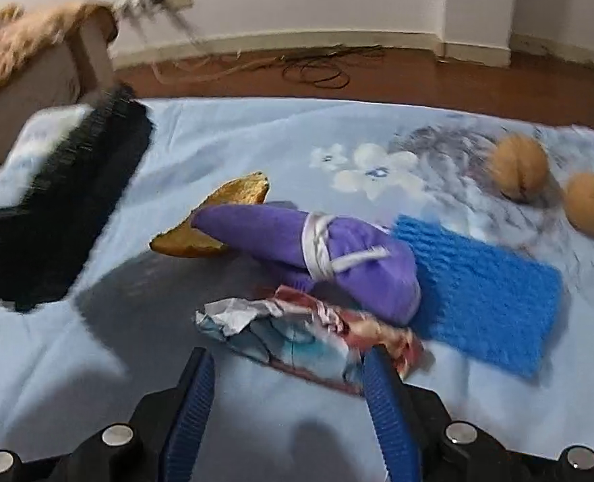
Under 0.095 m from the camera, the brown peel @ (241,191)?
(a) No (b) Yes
a
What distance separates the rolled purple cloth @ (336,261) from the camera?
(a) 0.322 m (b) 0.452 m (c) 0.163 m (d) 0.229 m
c
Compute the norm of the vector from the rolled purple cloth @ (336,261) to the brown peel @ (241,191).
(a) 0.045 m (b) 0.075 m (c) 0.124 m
b
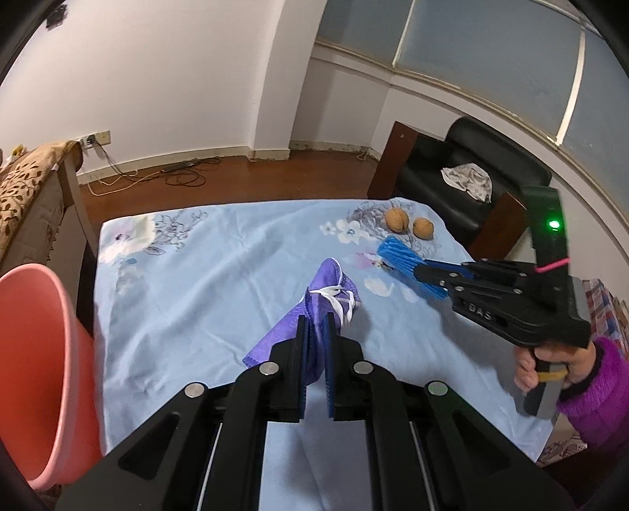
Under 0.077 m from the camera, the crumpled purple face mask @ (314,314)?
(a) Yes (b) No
b
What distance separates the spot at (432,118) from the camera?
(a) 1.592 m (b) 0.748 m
a
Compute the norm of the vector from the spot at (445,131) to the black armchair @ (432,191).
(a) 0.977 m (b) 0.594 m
a
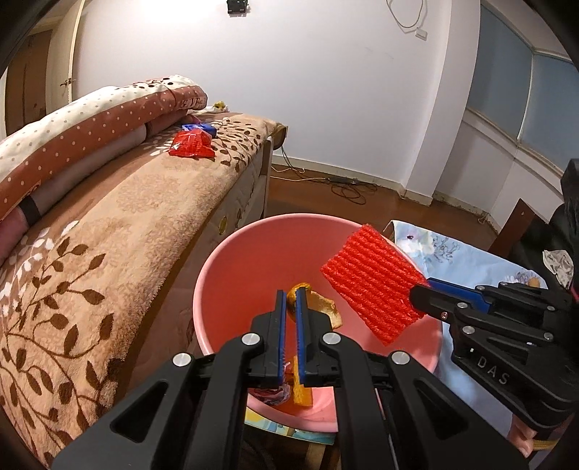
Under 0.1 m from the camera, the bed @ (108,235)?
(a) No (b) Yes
a
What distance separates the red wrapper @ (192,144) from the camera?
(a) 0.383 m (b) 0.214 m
a
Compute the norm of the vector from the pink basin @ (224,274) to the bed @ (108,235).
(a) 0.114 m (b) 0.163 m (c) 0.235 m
b
